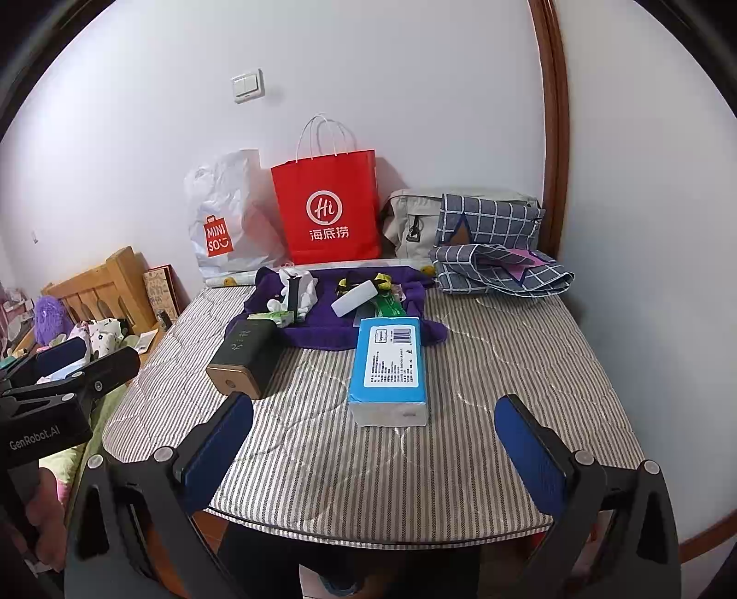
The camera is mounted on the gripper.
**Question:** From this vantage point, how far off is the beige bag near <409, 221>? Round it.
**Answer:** Roughly 0.64 meters.

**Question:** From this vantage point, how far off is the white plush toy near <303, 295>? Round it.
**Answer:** Roughly 0.56 meters.

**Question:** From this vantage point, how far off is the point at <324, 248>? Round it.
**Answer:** Roughly 0.68 meters.

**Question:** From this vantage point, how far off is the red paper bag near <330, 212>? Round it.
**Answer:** Roughly 0.62 meters.

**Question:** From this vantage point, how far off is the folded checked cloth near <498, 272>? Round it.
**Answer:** Roughly 0.52 meters.

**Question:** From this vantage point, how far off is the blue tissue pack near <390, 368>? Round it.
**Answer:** Roughly 0.35 meters.

